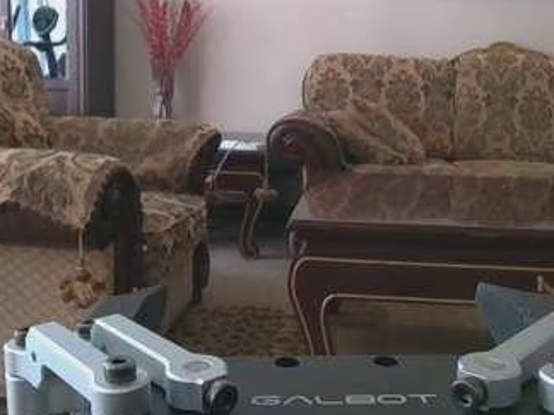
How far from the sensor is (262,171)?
9.809 ft

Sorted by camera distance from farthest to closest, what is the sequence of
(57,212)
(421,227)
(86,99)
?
(86,99) → (421,227) → (57,212)

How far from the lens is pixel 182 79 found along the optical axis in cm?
379.2

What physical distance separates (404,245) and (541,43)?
2353 millimetres

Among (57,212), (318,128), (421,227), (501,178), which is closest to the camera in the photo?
(57,212)

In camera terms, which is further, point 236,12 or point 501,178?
point 236,12

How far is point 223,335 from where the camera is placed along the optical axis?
2.254 m

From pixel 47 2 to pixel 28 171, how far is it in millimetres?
2310

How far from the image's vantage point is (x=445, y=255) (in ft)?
5.445

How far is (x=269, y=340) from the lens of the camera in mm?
2205

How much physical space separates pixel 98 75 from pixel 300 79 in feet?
3.610

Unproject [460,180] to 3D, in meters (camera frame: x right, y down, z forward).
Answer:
(0.636, -0.096, 2.326)

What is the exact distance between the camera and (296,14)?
11.945 feet

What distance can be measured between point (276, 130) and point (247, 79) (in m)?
0.980

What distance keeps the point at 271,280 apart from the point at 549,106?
165.7 centimetres

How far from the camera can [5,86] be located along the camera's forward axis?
2196 millimetres

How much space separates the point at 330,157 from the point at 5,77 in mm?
1329

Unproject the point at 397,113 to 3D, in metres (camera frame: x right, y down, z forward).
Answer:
(0.603, -0.472, 3.340)

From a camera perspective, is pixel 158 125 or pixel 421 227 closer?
pixel 421 227

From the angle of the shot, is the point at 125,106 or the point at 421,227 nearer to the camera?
the point at 421,227

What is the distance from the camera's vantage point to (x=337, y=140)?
290.2cm

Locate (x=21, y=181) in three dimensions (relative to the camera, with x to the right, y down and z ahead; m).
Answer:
(-0.546, -0.056, 1.446)

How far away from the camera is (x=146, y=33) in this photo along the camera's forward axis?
3.580 meters
